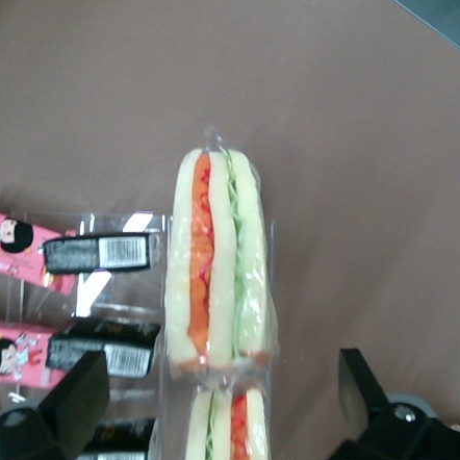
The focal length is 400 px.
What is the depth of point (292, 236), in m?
0.443
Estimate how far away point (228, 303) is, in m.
0.203
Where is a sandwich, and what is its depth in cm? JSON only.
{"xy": [228, 428], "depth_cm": 26.1}
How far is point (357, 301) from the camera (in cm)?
44.7
